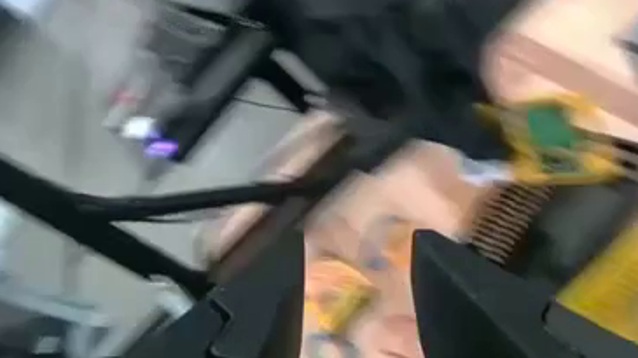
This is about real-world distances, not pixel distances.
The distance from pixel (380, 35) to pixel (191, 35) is 0.89 meters.
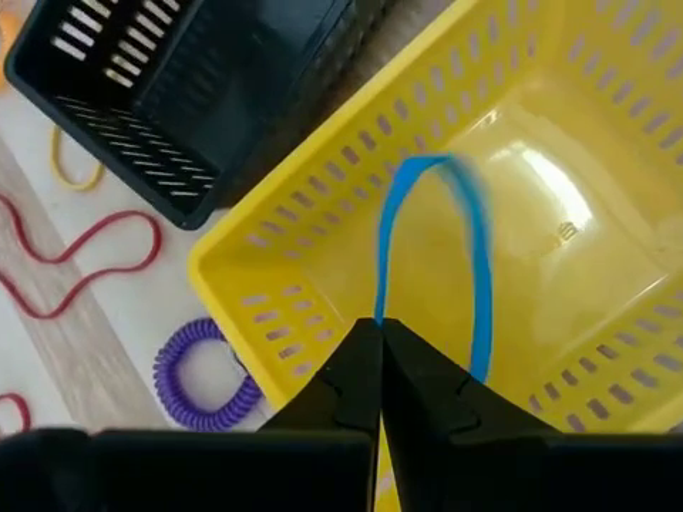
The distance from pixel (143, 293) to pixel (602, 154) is 0.20 meters.
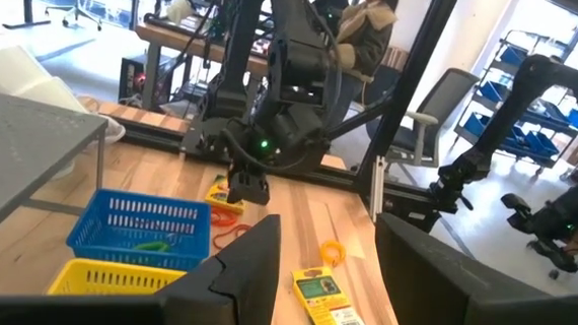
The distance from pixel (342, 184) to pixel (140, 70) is 2.11 meters.
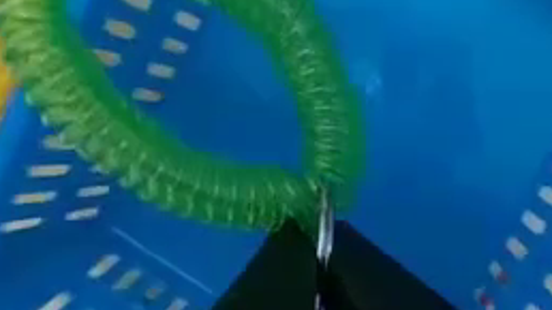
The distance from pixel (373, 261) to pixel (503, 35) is 0.10 meters.
